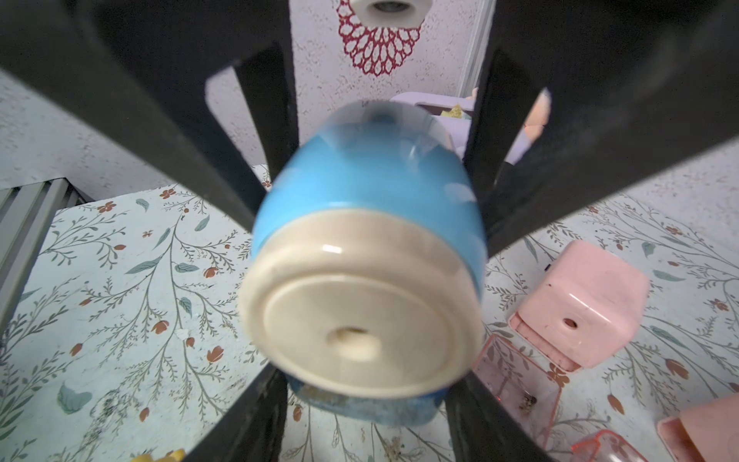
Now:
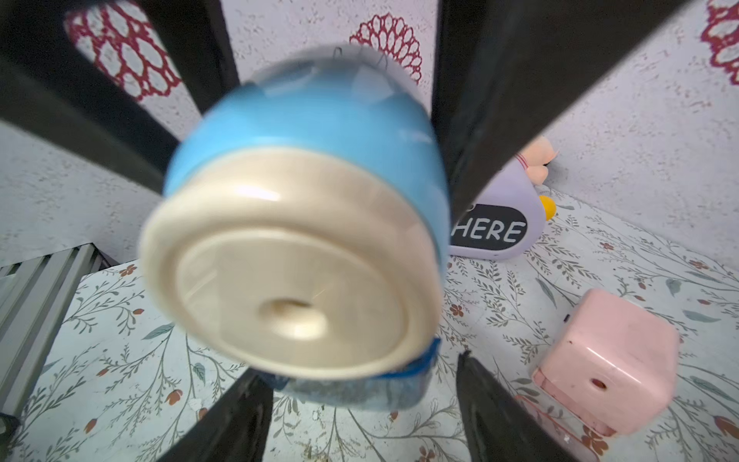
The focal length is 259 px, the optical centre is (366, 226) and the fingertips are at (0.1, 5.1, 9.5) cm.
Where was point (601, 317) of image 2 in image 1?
[581, 264]
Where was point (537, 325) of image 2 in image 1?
[517, 277]
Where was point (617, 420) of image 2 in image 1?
[582, 356]
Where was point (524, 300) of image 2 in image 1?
[508, 254]
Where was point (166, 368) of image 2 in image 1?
[152, 300]
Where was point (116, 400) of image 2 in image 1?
[101, 328]
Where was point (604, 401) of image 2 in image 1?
[573, 338]
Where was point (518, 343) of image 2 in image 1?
[498, 292]
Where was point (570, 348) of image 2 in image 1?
[548, 290]
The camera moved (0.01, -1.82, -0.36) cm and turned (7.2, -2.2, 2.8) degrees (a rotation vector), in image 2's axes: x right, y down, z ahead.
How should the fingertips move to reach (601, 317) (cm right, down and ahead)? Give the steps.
In image 1: (581, 264)
Lens distortion: small, but non-square pixels can throw off triangulation
Depth by eye ≈ 17.7 cm
Right of the camera ≈ 16.2 cm
Down from the camera ≈ 5.8 cm
From the fingertips = (right, down, depth) - fingertips = (16.2, 5.8, 17.7) - (0.1, 5.1, 9.5) = (16.1, 0.7, 8.2) cm
Between the fingers? no
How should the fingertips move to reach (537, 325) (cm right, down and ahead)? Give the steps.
In image 1: (517, 277)
Lens distortion: small, but non-square pixels can throw off triangulation
Depth by eye ≈ 26.1 cm
Right of the camera ≈ 17.3 cm
Down from the camera ≈ 9.3 cm
From the fingertips = (right, down, depth) - fingertips = (17.3, 9.3, 26.1) - (0.1, 5.1, 9.5) = (17.2, 4.2, 16.6) cm
Between the fingers? no
